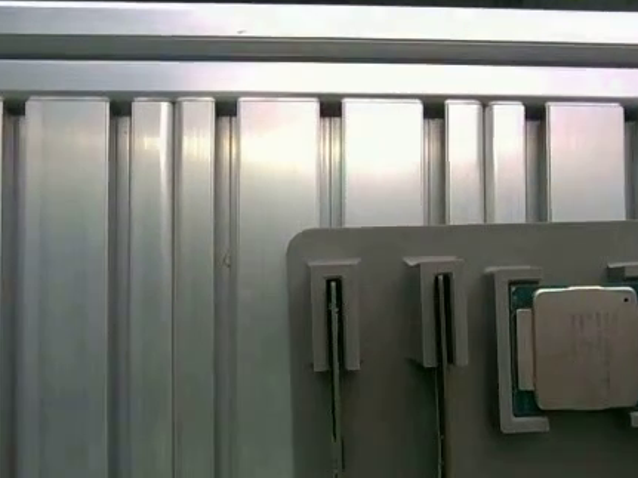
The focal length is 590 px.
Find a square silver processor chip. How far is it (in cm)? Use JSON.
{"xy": [588, 367], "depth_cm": 20.3}
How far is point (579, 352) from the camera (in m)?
0.203
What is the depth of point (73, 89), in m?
0.218
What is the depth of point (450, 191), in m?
0.224
